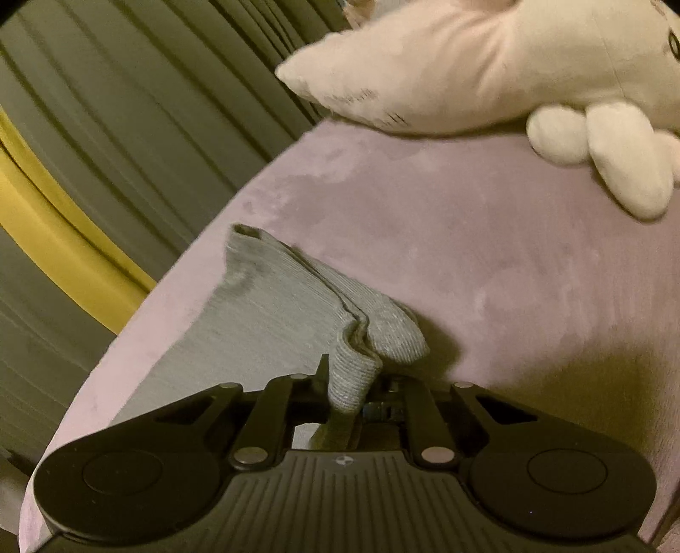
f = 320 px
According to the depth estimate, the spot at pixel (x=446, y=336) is 18.9 centimetres from the camera.
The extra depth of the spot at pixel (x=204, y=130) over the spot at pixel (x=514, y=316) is 95.8 centimetres.
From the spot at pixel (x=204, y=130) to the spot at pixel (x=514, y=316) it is 138.1 centimetres.
